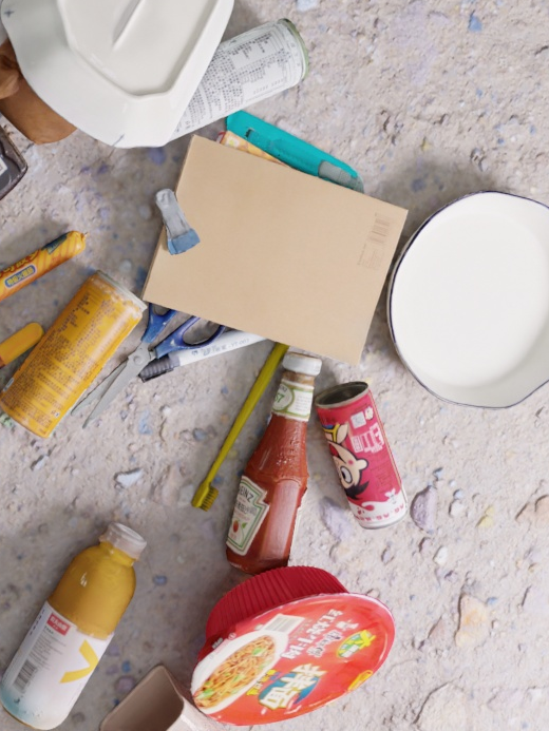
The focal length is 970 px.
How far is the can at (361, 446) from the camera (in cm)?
91.0
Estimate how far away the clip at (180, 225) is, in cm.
82.0
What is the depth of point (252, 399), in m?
0.892
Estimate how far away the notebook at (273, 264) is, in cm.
85.6
